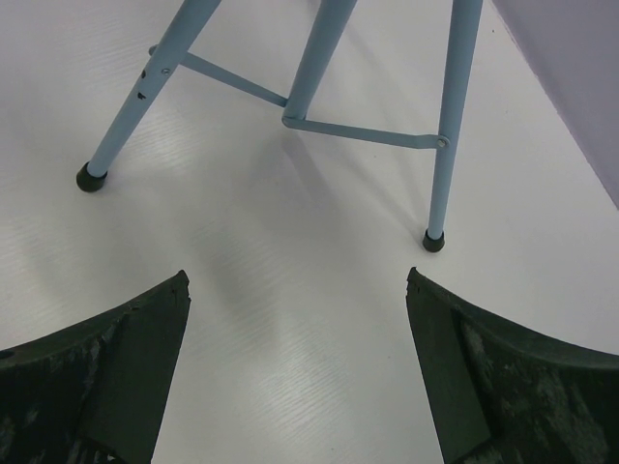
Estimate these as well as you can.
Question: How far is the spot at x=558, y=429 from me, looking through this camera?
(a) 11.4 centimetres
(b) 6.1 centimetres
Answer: b

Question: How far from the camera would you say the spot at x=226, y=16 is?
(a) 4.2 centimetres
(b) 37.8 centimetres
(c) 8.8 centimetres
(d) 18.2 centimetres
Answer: b

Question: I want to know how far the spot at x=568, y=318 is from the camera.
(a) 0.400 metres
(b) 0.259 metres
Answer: a

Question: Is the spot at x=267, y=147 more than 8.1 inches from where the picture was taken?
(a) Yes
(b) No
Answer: a

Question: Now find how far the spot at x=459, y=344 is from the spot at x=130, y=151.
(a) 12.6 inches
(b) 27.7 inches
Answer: a

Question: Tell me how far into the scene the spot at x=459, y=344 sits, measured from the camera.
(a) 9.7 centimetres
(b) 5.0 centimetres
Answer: a

